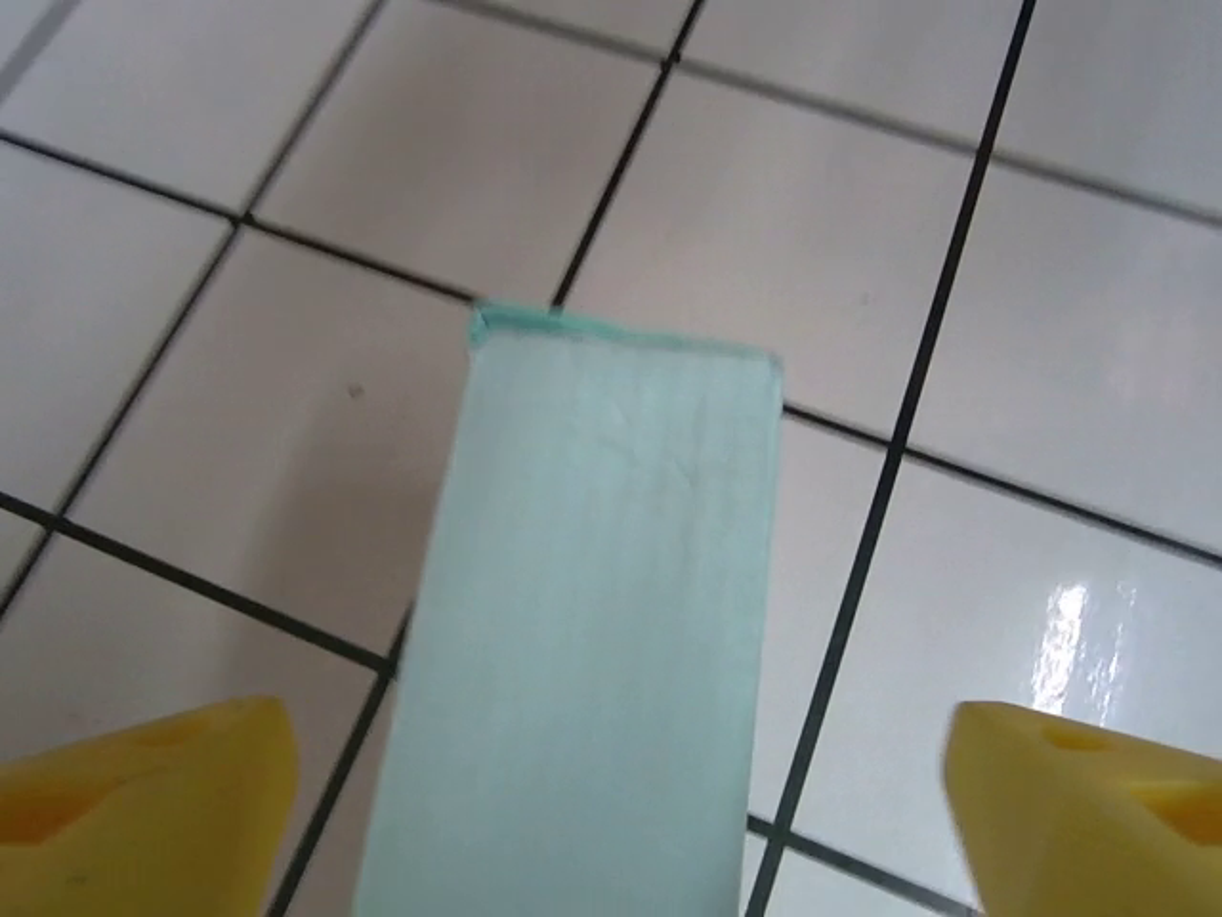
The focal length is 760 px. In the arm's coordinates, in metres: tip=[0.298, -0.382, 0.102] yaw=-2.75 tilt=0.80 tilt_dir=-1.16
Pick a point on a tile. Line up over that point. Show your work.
Tile: pixel (1079, 631)
Going straight down, the gripper lands at: (618, 737)
Gap right in the picture ≈ 0.111 m
Gap up in the picture ≈ 0.023 m
Picture right, in the arm's axes = (cos(yaw), sin(yaw)) = (cos(-2.75), sin(-2.75)) = (-0.924, -0.382)
Picture up, in the arm's axes = (-sin(yaw), cos(yaw)) = (0.382, -0.924)
Move = gap right × picture right + gap up × picture up = 0.111 × (-0.924, -0.382) + 0.023 × (0.382, -0.924) = (-0.094, -0.064) m
Goal = tip + move = (0.298, -0.382) + (-0.094, -0.064) = (0.204, -0.446) m
Distance to move = √((-0.094)² + (-0.064)²) = 0.114 m
Lined up before moving (within 0.02 m)? 0.114 ≥ 0.02, so no
